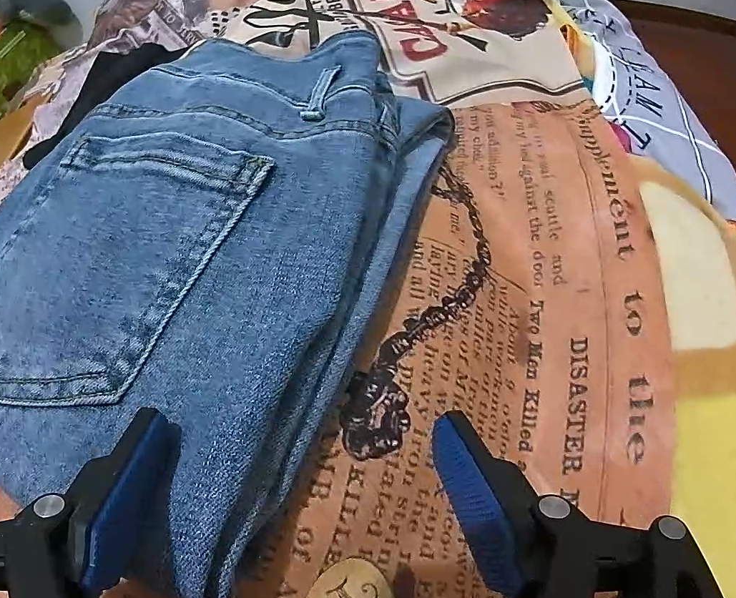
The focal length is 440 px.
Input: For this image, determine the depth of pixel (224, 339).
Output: roughly 131 mm
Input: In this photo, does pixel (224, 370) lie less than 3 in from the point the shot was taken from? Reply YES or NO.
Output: NO
